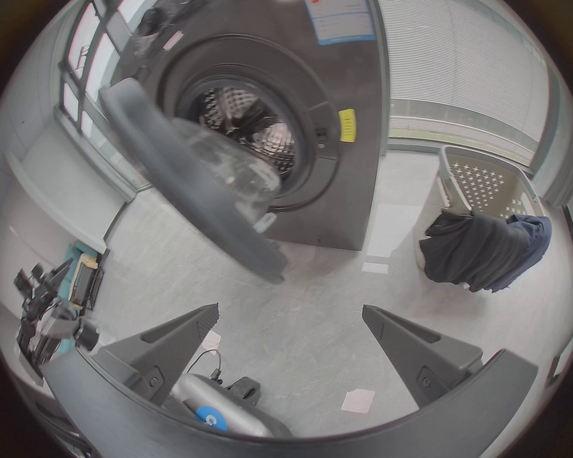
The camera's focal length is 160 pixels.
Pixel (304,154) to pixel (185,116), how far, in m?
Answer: 0.278 m.
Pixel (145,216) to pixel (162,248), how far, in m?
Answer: 1.036 m.
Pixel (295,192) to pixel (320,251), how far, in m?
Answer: 0.322 m.
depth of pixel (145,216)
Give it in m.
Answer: 1.571 m.
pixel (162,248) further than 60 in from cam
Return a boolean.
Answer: False
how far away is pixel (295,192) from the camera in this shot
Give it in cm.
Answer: 38.7 cm.
